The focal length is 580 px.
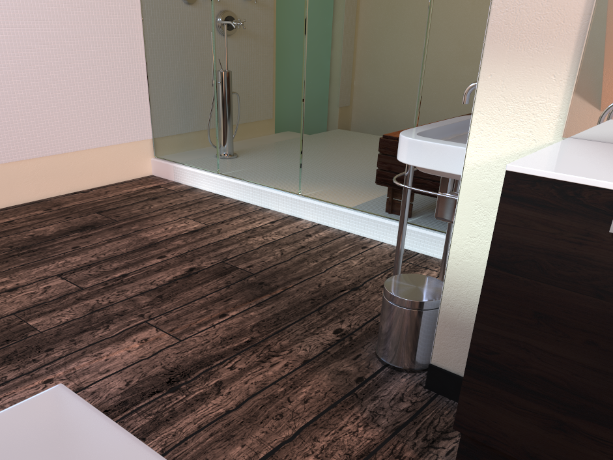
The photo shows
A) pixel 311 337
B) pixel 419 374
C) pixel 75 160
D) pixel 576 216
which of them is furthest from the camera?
pixel 75 160

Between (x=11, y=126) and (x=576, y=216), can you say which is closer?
(x=576, y=216)

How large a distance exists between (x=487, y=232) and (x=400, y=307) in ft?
1.37

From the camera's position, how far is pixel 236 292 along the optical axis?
2.45 m

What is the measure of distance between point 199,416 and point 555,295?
1079mm

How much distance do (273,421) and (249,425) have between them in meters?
0.07

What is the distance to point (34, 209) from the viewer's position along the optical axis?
3384 mm

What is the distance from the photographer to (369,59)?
2.84 meters

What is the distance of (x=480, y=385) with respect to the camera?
50.2 inches

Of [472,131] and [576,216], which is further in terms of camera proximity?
[472,131]

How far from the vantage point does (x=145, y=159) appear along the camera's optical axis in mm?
4101

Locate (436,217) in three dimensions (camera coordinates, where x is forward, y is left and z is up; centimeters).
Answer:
(218, -49, 4)

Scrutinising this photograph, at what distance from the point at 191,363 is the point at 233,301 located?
0.46 metres

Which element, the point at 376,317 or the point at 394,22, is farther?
the point at 394,22

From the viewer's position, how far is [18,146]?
3373mm

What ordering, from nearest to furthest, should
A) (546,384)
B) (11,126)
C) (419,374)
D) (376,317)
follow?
(546,384)
(419,374)
(376,317)
(11,126)

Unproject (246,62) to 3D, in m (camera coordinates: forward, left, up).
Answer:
(3.34, 0.34, 0.95)

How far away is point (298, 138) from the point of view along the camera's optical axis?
3249 millimetres

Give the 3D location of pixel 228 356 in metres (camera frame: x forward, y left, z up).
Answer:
(1.99, 0.27, -0.44)

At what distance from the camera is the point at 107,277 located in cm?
255

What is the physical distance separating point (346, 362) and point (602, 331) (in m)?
1.04

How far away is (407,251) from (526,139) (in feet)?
5.11

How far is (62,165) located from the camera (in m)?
3.62
